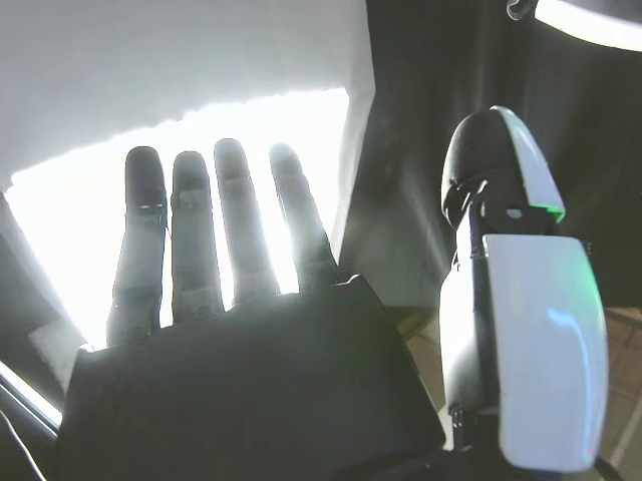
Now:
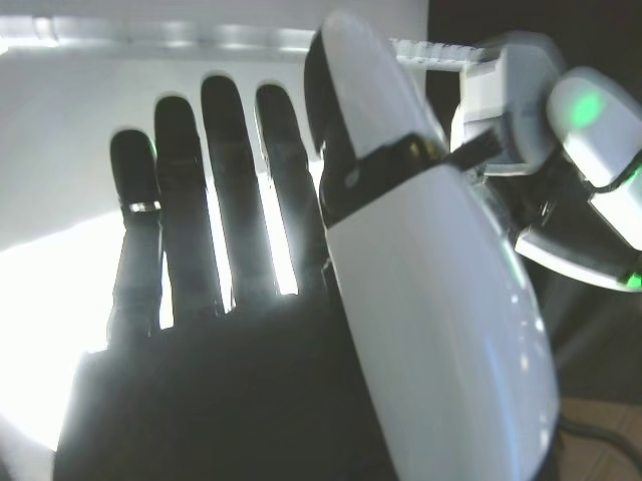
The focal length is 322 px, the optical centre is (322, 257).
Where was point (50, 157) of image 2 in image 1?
[83, 78]
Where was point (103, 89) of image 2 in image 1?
[117, 24]
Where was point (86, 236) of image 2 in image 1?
[111, 143]
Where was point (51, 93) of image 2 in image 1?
[81, 28]
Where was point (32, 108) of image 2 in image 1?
[68, 40]
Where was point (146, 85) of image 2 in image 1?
[148, 21]
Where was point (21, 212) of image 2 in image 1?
[63, 123]
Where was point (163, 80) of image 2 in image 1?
[159, 17]
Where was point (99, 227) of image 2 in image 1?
[121, 136]
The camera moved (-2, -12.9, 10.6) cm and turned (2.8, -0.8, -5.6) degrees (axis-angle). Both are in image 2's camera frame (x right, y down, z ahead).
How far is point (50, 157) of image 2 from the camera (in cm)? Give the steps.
In image 1: (83, 78)
Lens distortion: too large to triangulate
Depth by eye ≈ 25.6 cm
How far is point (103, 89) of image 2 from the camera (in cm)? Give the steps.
In image 1: (117, 24)
Lens distortion: too large to triangulate
Depth by eye ≈ 25.5 cm
